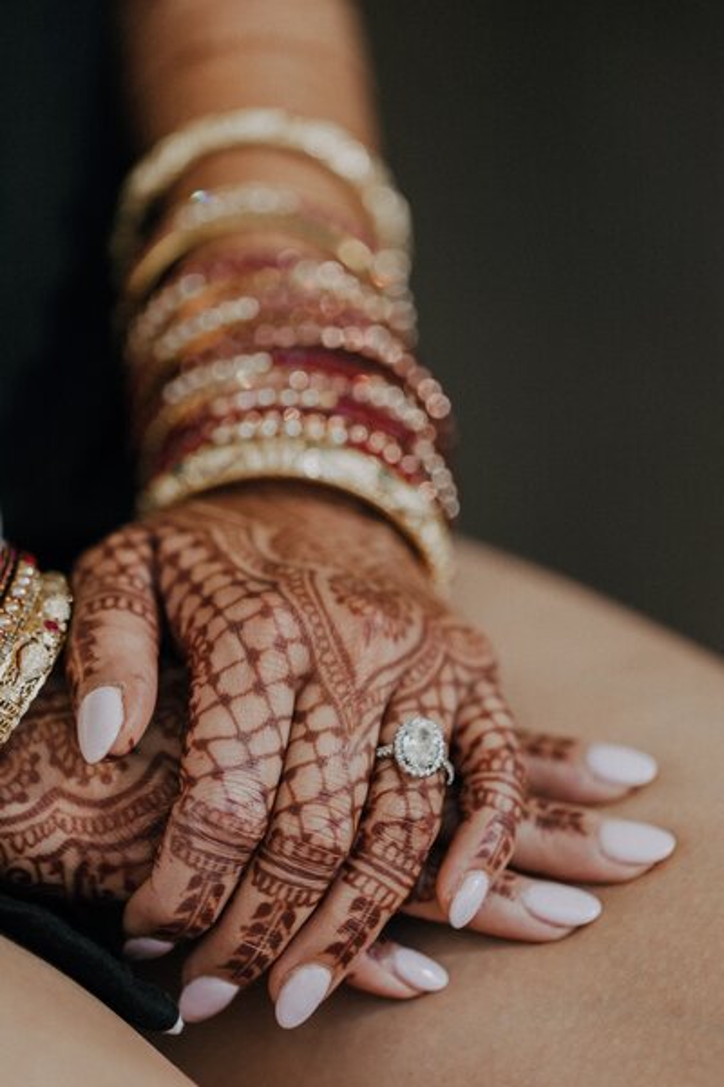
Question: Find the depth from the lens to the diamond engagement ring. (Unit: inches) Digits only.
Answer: 13.3

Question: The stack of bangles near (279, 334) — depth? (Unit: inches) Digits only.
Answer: 16.2

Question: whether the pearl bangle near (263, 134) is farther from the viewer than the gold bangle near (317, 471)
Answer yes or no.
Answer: yes

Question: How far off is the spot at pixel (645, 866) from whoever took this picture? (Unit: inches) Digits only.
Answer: 13.5

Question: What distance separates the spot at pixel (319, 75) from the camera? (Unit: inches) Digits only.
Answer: 19.6

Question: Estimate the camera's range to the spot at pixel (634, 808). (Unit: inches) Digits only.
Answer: 14.0

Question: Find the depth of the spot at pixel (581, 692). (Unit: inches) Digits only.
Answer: 15.4

